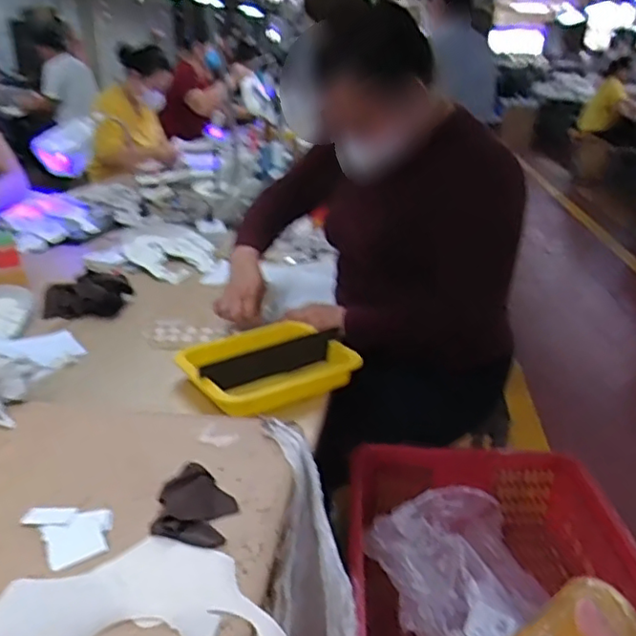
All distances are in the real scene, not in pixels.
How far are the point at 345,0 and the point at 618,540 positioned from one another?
873mm

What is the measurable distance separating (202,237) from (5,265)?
19.77 inches

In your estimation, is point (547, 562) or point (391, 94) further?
point (547, 562)

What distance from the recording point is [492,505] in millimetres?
984

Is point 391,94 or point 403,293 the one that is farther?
point 403,293

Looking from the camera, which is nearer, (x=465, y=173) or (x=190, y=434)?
(x=190, y=434)

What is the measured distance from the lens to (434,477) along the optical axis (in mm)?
1059

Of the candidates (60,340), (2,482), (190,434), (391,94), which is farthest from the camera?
(60,340)

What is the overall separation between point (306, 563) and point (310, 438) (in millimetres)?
186

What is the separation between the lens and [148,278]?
1305 mm

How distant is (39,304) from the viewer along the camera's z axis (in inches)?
44.24

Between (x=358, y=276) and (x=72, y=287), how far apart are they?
0.565m

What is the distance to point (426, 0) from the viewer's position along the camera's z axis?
208.4 cm

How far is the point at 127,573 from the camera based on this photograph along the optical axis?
548mm

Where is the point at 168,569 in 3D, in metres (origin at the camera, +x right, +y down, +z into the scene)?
(-0.137, 0.231, 0.556)

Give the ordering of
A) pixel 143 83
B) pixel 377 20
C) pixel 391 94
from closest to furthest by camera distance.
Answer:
pixel 377 20 → pixel 391 94 → pixel 143 83

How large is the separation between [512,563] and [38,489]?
75.8 centimetres

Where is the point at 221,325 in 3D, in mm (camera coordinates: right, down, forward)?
(-177, 13, 1108)

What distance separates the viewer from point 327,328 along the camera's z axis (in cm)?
105.4

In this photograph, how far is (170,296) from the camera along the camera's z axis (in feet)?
4.047

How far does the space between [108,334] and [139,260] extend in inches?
14.03

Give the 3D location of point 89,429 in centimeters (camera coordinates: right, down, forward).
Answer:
(-28.5, 13.8, 75.4)

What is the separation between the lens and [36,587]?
0.532 metres
